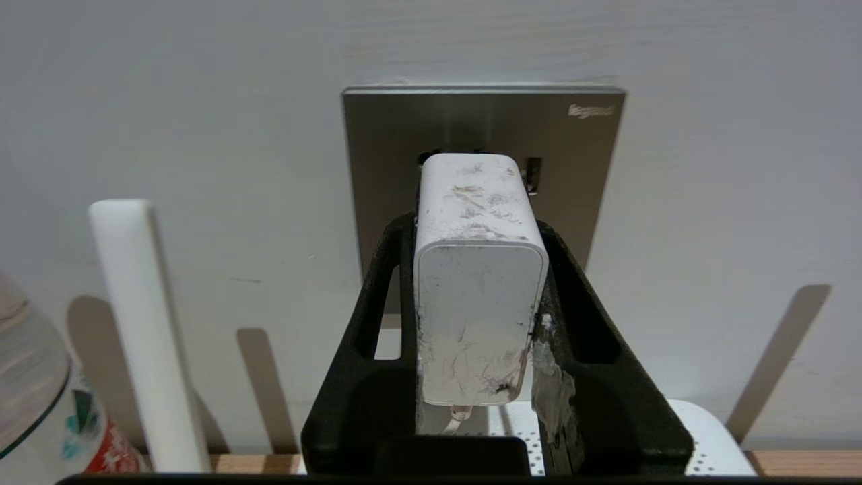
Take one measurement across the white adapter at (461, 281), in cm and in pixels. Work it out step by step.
Actual size ≈ 3.0 cm
Edges: (413, 280), (545, 283)
Apparent size = √((545 − 413)² + (283 − 280)²) = 132 px
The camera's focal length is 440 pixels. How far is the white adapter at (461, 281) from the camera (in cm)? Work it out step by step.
Distance from the camera = focal length × actual size / apparent size = 440 × 3.0 / 132 = 10.0 cm
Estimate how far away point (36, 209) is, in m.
0.159
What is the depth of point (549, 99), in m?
0.129
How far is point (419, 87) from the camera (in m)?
0.131
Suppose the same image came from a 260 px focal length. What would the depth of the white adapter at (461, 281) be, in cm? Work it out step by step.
Distance from the camera = focal length × actual size / apparent size = 260 × 3.0 / 132 = 5.9 cm
